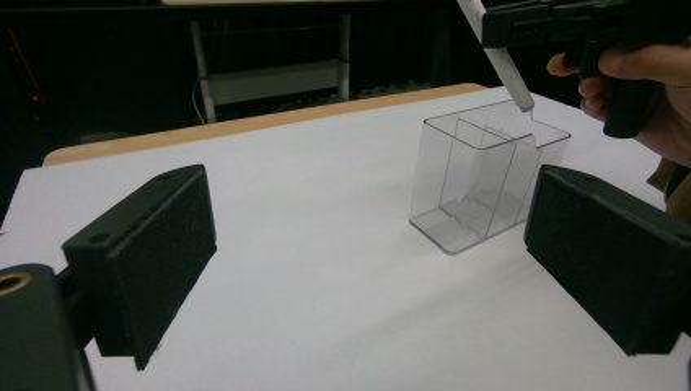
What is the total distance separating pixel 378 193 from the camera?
390 millimetres

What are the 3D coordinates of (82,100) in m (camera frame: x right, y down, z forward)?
(-1.323, -0.481, 1.762)

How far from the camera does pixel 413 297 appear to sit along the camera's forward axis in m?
0.269

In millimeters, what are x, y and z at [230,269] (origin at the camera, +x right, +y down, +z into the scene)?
(-94, 61, 290)

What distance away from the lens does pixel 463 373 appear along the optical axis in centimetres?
21.9

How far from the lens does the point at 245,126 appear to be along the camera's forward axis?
57.3cm

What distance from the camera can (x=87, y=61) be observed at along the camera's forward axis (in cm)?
168.5

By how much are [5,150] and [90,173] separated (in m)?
1.192

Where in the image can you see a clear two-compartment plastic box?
(481, 175)

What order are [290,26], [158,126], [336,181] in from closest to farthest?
[336,181] → [158,126] → [290,26]

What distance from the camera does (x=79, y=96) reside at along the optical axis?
5.734 ft

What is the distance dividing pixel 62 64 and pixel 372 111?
5.904ft

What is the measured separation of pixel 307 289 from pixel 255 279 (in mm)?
43

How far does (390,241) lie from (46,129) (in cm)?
174.3

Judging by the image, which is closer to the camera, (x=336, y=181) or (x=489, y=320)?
(x=489, y=320)

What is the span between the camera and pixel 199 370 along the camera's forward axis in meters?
0.217

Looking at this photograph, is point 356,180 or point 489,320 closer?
point 489,320

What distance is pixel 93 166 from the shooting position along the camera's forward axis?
1.374ft
